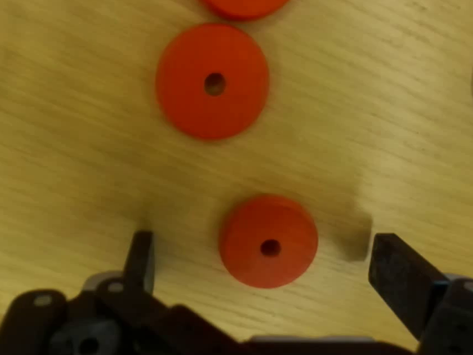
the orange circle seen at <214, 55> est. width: 3.6 cm
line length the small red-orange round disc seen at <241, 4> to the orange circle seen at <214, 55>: 1.7 cm
